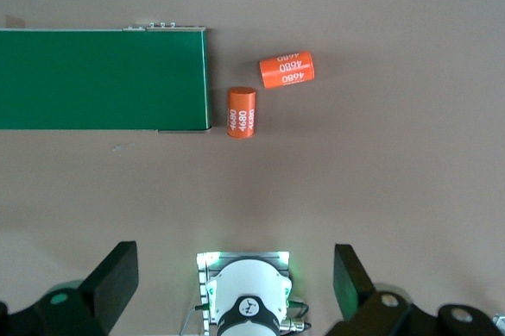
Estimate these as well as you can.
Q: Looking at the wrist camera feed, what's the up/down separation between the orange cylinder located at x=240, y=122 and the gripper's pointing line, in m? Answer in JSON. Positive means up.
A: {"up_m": 0.03}
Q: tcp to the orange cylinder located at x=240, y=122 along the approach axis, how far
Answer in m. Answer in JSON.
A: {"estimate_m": 0.39}
